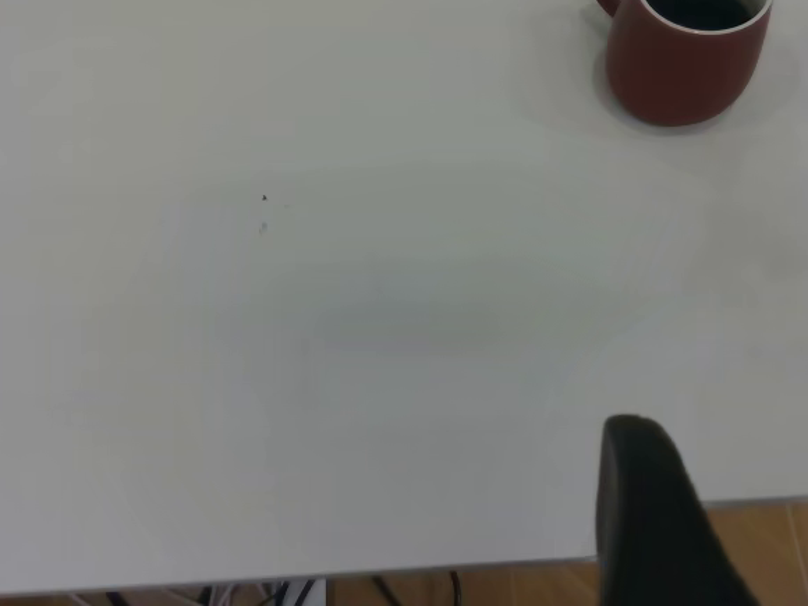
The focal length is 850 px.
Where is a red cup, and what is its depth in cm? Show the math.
Location: (674, 75)
Opposite edges: (610, 31), (765, 31)
Span in the image = 765 - 610 = 155 px
True span ~ 9.4 cm
Depth = focal length * true span / span in the image = 850 * 9.4 / 155 = 51.5 cm
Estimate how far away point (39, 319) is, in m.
0.514
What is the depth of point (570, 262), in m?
0.521
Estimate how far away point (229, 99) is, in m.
0.583
